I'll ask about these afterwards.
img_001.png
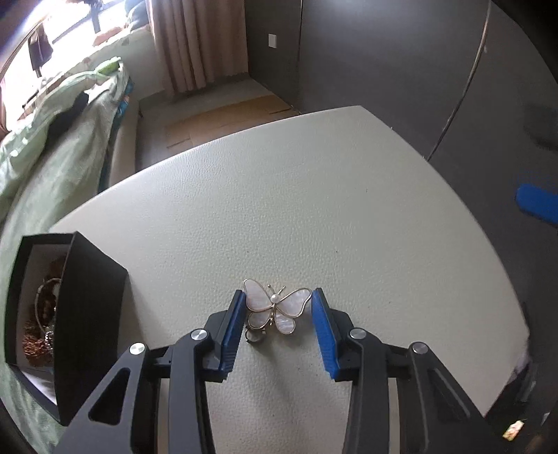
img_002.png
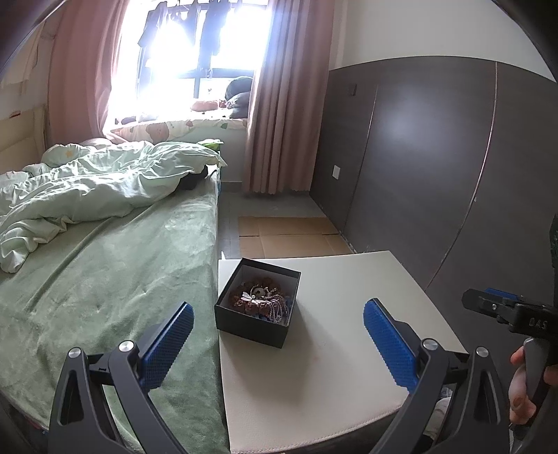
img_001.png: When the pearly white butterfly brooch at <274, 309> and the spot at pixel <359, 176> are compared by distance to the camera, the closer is the pearly white butterfly brooch at <274, 309>.
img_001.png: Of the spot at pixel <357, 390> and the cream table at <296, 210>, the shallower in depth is the spot at pixel <357, 390>.
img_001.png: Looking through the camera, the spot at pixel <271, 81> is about 1043 mm away.
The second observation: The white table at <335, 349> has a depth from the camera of 290 mm.
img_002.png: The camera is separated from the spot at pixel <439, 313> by 346 mm.
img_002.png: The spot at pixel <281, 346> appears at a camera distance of 283 mm.
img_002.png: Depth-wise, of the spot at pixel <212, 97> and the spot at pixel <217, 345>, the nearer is the spot at pixel <217, 345>.
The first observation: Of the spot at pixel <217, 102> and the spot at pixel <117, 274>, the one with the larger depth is the spot at pixel <217, 102>.
